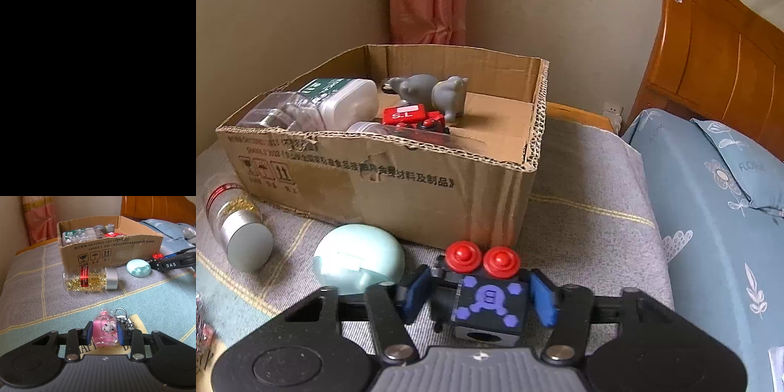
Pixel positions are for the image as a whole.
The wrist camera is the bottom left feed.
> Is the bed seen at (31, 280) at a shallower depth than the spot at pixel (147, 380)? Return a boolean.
false
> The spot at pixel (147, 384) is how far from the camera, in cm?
That's 3.5 centimeters.
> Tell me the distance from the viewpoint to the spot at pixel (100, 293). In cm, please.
It's about 20.7 centimeters away.
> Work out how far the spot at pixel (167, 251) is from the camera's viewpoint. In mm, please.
It's about 334 millimeters away.
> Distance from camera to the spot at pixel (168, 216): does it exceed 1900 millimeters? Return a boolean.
false
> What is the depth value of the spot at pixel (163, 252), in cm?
Looks like 32.6 centimeters.
